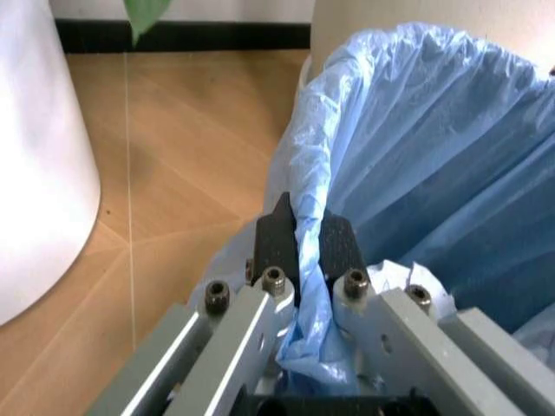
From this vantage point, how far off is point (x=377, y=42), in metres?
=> About 0.141 metres
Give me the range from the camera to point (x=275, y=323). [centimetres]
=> About 8.7 centimetres
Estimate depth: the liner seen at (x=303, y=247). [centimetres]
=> About 9.9 centimetres
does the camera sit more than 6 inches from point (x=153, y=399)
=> No
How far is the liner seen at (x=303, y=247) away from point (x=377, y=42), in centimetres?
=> About 9.4 centimetres
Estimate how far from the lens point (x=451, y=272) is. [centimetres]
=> About 23.8 centimetres
